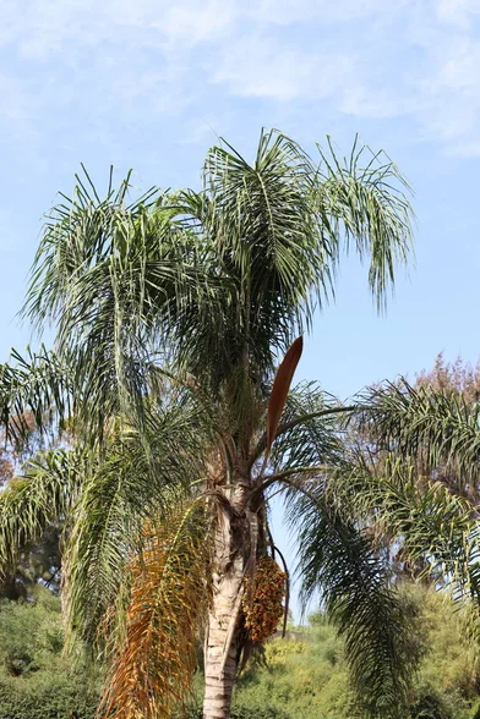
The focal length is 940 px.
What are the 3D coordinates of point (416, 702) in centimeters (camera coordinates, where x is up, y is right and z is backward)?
(-686, 353, -1873)

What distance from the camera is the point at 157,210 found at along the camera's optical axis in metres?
8.10

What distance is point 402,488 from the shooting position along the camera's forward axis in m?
9.22

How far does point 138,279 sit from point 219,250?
44.3 inches

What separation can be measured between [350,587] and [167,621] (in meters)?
2.95

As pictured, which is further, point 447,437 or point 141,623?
point 447,437

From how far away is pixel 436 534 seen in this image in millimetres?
8420

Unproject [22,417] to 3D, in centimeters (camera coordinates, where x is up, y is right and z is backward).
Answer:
(-52, -193, -832)

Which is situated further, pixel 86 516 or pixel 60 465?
pixel 60 465

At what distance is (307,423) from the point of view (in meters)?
10.3

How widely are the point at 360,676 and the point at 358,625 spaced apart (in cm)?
67

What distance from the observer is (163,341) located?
25.6 feet

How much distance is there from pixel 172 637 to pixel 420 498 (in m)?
2.79

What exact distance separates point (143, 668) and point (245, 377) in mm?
2564

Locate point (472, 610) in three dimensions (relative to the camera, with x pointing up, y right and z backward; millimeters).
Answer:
(-2101, 1937, -7829)

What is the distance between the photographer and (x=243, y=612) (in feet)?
27.9

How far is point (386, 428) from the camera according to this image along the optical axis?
945cm

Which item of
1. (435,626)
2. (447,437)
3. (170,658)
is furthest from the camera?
(435,626)

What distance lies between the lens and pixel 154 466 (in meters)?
7.94

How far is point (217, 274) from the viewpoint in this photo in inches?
325

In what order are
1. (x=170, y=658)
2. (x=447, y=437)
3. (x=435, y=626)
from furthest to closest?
(x=435, y=626) > (x=447, y=437) > (x=170, y=658)

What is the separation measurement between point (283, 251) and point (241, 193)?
2.03ft
